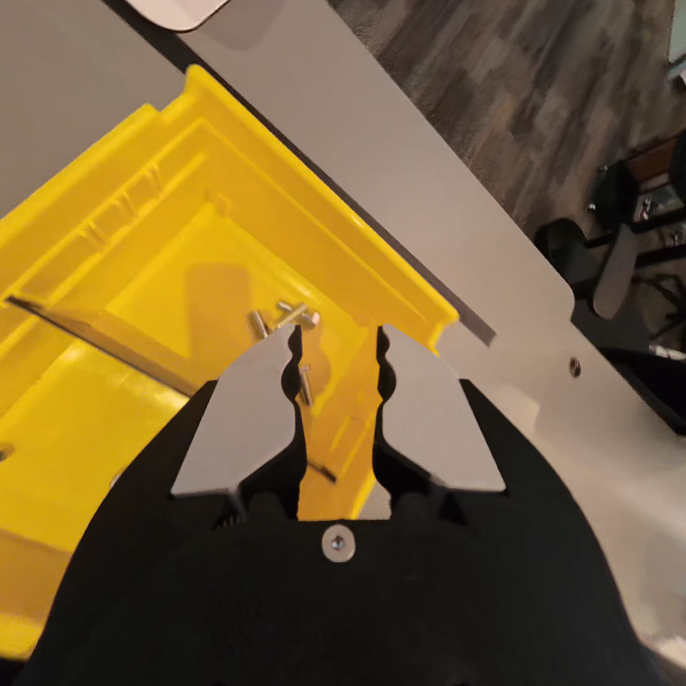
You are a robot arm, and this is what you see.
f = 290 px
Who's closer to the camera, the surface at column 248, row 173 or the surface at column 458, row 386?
The surface at column 458, row 386
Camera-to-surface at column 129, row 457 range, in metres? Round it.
0.21 m
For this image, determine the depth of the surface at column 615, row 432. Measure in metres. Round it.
0.52 m
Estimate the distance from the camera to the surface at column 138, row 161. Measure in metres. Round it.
0.15 m
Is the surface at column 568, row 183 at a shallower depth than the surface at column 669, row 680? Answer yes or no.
No
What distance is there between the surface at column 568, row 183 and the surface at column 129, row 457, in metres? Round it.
2.36 m
